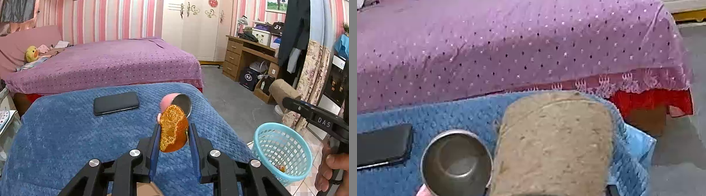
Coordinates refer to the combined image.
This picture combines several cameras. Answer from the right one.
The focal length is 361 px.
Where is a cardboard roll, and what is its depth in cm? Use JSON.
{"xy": [551, 179], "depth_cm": 10.5}
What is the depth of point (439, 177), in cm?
37.8
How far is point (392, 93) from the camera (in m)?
1.13
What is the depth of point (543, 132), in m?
0.12
